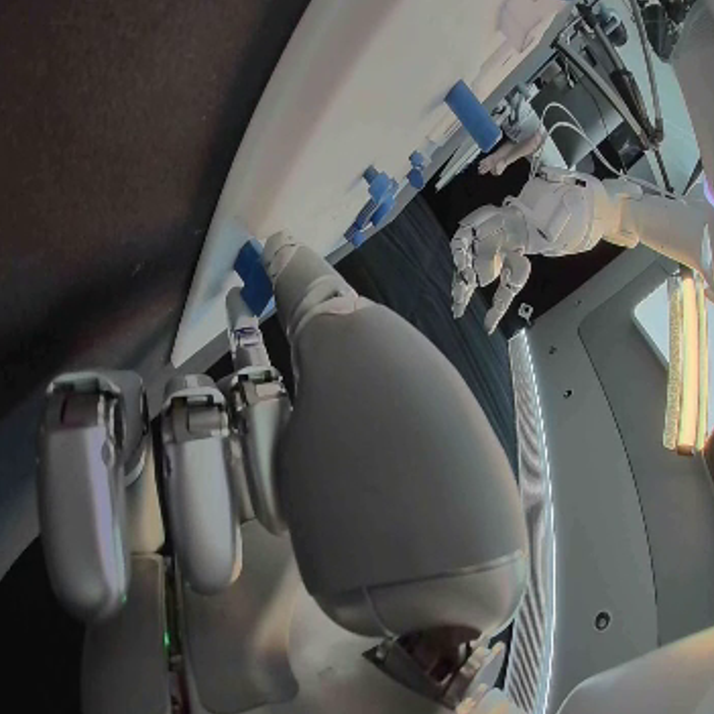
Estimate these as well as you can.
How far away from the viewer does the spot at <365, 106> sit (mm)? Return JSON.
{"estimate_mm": 83}
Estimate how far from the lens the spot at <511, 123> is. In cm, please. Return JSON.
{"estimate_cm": 132.7}
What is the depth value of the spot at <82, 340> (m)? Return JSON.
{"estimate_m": 0.062}
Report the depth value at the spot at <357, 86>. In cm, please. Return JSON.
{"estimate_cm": 6.8}
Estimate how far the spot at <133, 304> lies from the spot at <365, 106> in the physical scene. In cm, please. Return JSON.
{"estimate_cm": 10.3}
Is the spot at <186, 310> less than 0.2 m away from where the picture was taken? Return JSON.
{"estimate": true}
